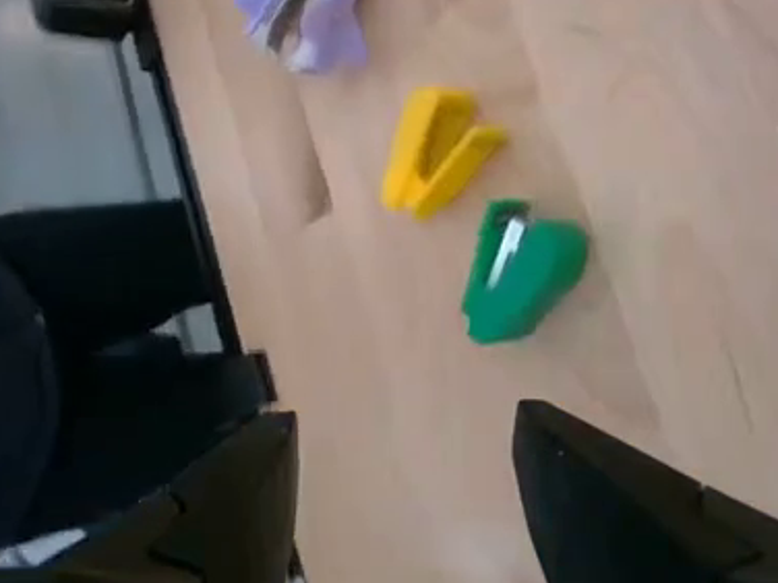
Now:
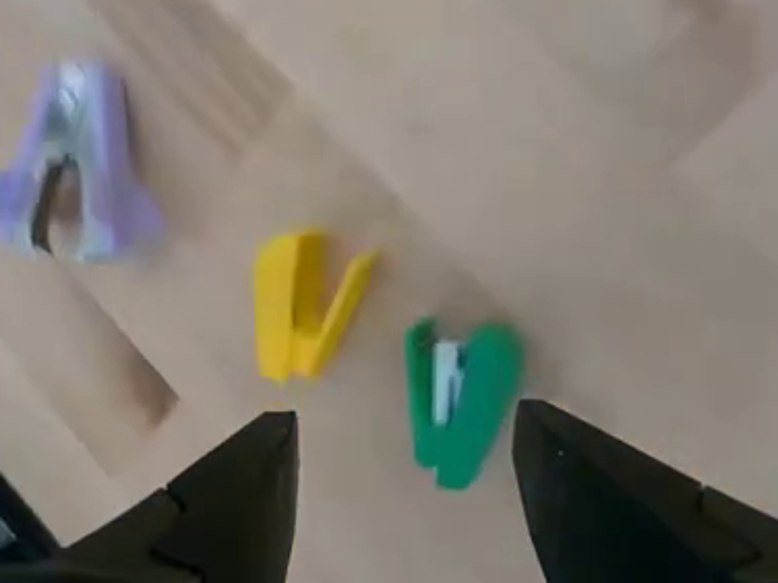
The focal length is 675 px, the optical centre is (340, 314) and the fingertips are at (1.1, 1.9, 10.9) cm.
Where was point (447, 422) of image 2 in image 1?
[495, 287]
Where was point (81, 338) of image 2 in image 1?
[283, 136]
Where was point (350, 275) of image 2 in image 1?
[467, 139]
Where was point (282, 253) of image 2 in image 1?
[425, 107]
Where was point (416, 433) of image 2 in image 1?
[470, 285]
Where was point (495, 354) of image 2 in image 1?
[552, 247]
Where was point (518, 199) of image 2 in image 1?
[633, 118]
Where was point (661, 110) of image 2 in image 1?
out of view
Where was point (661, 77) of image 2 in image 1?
out of view
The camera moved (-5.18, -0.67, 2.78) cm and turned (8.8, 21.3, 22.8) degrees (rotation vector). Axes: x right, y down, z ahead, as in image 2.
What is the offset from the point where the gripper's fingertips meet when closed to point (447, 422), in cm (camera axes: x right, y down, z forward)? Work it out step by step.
In image 1: (495, 287)
Lens distortion: small
Corrected for the turn = (495, 287) rotated by (-8.8, -21.3, -22.8) degrees = (245, 381)
Parallax in x = 245 - 447 = -202 px
Pixels from centre = 245 - 340 = -95 px
Depth = (focal length * move right - pixels from centre * move ahead) / parallax = (675 * (-5.18) - (-95) * 2.78) / (-202) = (-3496.5 - (-264.1)) / (-202) = -3232.4 / (-202) = 16.0 cm
Right of the camera = (x - centre x) * depth / focal length = (447 - 340) * 16.0 / 675 = 2.5 cm
Down from the camera = (y - centre y) * depth / focal length = (422 - 314) * 16.0 / 675 = 2.6 cm
From the fingertips = (right, down, depth) - fingertips = (2.5, 2.6, 16.0) - (1.1, 1.9, 10.9) = (1.4, 0.7, 5.1) cm
If I closed now, would that point be between the fingertips? no
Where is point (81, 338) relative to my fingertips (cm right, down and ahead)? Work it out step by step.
In image 1: (283, 136)
Lens distortion: small
Corrected for the turn = (283, 136) rotated by (-8.8, -21.3, -22.8) degrees = (-33, 319)
Parallax in x = -33 - 81 = -114 px
Pixels from centre = -33 - 340 = -373 px
Depth = (focal length * move right - pixels from centre * move ahead) / parallax = (675 * (-5.18) - (-373) * 2.78) / (-114) = (-3496.5 - (-1036.94)) / (-114) = -2459.56 / (-114) = 21.6 cm
Right of the camera = (x - centre x) * depth / focal length = (81 - 340) * 21.6 / 675 = -8.3 cm
Down from the camera = (y - centre y) * depth / focal length = (338 - 314) * 21.6 / 675 = 0.8 cm
From the fingertips = (right, down, depth) - fingertips = (-8.3, 0.8, 21.6) - (1.1, 1.9, 10.9) = (-9.4, -1.1, 10.7) cm
If I closed now, would that point be between the fingertips? no
